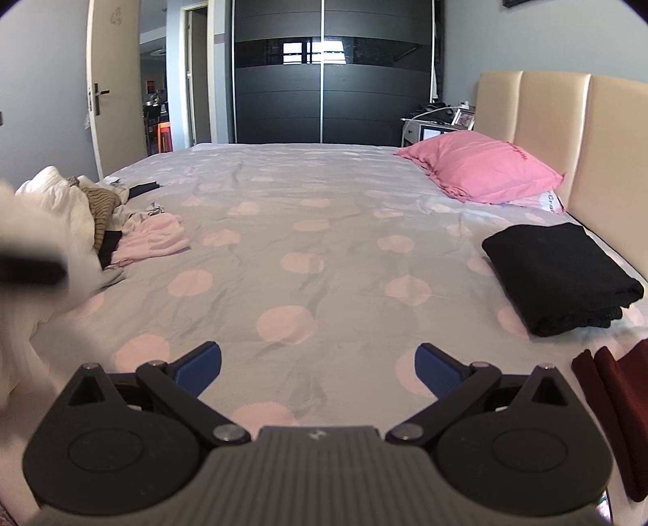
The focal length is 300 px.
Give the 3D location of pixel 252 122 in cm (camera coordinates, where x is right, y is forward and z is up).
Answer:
(-56.8, 232.6, 128.2)

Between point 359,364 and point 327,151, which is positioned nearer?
point 359,364

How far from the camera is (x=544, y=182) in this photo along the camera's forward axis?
73.6 centimetres

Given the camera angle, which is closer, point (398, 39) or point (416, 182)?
point (416, 182)

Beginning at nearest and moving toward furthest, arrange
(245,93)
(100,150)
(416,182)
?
(416,182) < (100,150) < (245,93)

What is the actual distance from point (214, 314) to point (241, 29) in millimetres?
2604

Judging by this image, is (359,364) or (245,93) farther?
(245,93)

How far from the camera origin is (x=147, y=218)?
22.77 inches

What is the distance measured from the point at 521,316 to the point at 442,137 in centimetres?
101.7

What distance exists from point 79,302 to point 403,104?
8.275 ft

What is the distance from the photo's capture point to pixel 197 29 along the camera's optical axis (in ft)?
8.872

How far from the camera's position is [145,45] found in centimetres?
300.3

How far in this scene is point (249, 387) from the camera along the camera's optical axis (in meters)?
0.289

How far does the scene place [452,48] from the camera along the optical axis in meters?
1.750

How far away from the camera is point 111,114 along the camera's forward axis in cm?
173.9

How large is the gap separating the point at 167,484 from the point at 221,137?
2719mm

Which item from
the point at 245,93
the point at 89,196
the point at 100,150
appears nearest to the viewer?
the point at 89,196

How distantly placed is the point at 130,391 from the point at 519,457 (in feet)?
0.332

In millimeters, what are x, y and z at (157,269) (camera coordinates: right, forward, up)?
(-271, 459, 5)

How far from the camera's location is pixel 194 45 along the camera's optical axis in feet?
9.167

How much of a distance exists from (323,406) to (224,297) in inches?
8.50

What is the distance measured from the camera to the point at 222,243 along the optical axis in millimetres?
545

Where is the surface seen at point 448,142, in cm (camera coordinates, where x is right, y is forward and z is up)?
(52.3, 106.7, 52.9)
